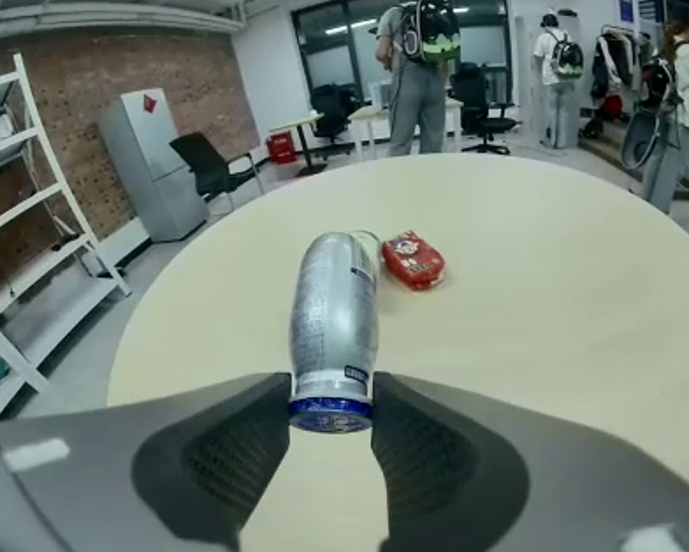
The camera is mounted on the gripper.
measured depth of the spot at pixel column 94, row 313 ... 173.5 cm.
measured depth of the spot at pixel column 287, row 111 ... 436.4 cm.
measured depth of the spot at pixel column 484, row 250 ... 36.0 cm.
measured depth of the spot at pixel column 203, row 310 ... 36.8 cm.
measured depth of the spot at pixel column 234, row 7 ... 303.6 cm.
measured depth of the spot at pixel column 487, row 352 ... 24.0 cm.
